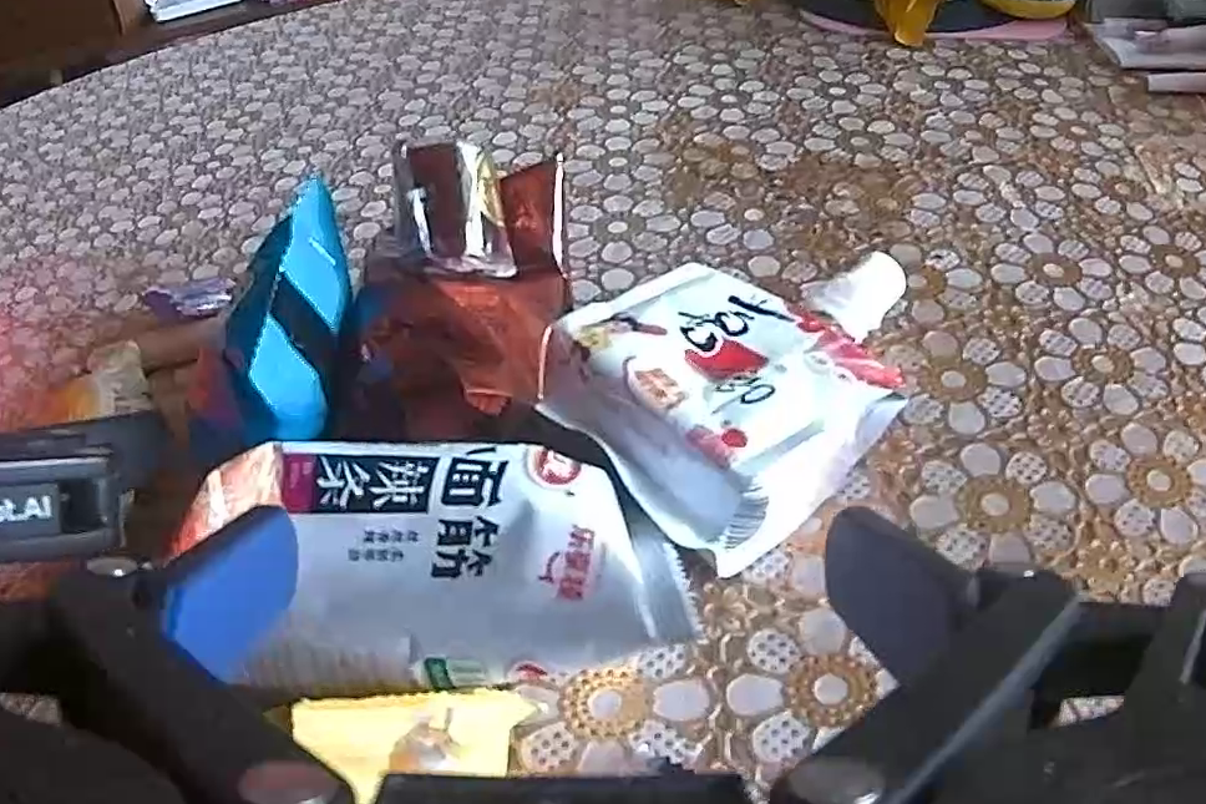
what depth is the white packet near (726, 406) at
A: 205 millimetres
B: 102 millimetres
=> A
What's the actual width across the white packet near (726, 406)?
A: 23 millimetres
B: 73 millimetres
C: 34 millimetres
D: 50 millimetres
=> B
